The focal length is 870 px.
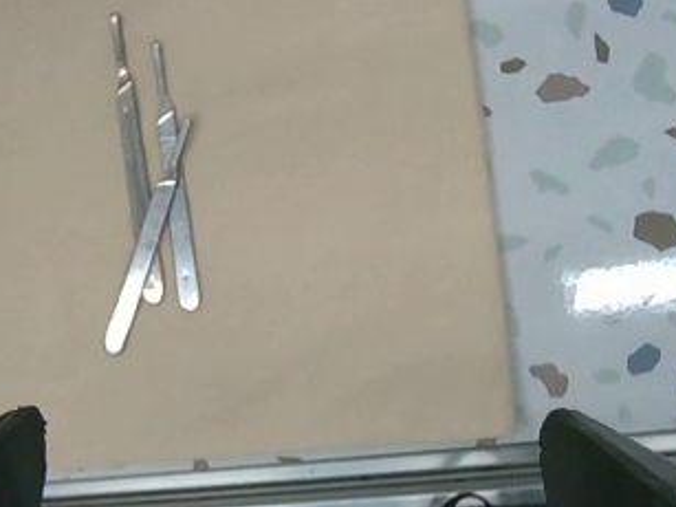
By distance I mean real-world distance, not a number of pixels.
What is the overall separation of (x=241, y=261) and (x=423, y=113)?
0.353 ft

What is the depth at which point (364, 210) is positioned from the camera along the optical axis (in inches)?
15.53

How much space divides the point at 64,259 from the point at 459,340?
0.643ft

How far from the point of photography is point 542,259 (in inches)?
15.23

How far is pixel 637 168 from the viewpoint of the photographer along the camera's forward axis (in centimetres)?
37.4

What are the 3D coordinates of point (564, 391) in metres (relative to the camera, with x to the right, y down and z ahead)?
(0.103, 0.063, 0.394)

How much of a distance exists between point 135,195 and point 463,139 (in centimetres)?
15.5

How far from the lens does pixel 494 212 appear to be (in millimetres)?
386

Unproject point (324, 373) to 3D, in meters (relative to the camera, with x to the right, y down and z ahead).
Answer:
(-0.007, 0.057, 0.411)

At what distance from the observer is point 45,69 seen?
0.410m

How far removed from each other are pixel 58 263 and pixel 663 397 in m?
0.293

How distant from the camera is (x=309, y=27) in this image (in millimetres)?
386

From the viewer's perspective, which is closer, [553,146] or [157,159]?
[553,146]

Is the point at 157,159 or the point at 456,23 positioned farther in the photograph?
the point at 157,159

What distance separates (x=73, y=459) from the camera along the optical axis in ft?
1.455

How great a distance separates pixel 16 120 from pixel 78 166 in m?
0.038

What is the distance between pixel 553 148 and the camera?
0.379 m

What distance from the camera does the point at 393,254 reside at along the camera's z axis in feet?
1.298

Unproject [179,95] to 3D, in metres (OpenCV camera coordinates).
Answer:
(-0.073, -0.072, 0.400)

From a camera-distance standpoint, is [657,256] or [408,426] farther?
[408,426]

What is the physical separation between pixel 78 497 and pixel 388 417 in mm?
175
